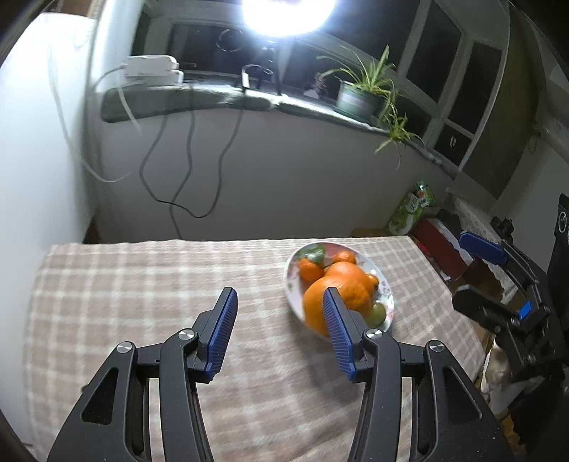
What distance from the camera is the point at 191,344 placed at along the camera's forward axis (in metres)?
0.07

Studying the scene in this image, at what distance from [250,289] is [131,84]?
0.53 m

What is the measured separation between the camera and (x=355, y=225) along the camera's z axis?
2.992ft

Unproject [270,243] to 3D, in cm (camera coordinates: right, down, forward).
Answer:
(-1.8, 1.3, 36.8)

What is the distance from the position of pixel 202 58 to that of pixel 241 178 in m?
0.91

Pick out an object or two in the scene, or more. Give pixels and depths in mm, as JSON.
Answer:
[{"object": "big orange", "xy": [313, 309], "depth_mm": 212}, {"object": "checked tablecloth", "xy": [142, 284], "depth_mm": 241}]

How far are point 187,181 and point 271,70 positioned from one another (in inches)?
15.44

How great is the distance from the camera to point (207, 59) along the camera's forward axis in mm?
858

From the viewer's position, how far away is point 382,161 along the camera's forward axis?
692 millimetres

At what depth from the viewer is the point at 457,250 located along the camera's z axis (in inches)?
29.60

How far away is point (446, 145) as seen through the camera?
1.60 meters

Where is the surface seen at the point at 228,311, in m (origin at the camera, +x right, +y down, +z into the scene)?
(-0.025, 0.036, 0.099)

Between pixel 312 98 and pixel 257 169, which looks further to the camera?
pixel 312 98

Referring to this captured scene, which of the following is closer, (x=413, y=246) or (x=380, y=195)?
(x=413, y=246)

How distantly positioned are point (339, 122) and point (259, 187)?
0.30m

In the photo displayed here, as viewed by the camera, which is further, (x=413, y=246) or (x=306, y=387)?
(x=413, y=246)

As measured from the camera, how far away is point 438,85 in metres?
1.21

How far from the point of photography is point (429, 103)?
4.345 ft
